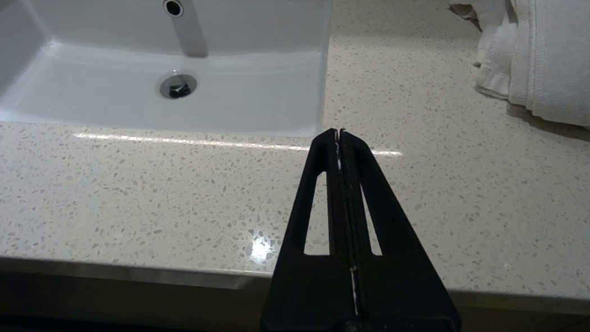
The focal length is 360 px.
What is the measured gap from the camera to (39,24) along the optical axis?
1.887ft

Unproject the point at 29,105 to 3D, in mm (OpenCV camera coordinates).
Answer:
(-382, -88, 532)

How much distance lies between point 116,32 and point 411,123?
506mm

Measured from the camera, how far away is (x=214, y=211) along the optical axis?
22.7 cm

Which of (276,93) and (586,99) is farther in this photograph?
(276,93)

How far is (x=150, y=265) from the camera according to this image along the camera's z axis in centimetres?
20.5

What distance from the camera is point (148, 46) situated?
584 millimetres

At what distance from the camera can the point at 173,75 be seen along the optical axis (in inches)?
22.48

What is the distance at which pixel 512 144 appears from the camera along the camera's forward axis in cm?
25.6

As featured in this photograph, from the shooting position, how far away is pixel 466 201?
0.23 meters

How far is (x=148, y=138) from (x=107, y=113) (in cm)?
29.9

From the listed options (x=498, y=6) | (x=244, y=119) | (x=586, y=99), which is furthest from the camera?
(x=244, y=119)

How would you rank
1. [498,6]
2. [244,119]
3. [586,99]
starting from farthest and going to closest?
[244,119], [498,6], [586,99]

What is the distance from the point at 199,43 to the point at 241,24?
0.08 metres

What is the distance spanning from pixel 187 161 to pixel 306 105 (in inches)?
9.70

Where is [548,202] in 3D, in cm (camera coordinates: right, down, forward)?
(16.3, 2.4, 22.3)

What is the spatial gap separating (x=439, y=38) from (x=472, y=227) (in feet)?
0.72

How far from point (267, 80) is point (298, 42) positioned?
0.07m

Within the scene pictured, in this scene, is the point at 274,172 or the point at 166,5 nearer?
the point at 274,172

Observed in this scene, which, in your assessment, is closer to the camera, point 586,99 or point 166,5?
point 586,99

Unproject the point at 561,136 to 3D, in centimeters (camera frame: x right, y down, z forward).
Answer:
(19.9, -2.2, 25.8)

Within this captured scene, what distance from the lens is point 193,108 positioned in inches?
20.42

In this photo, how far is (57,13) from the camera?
1.844 feet
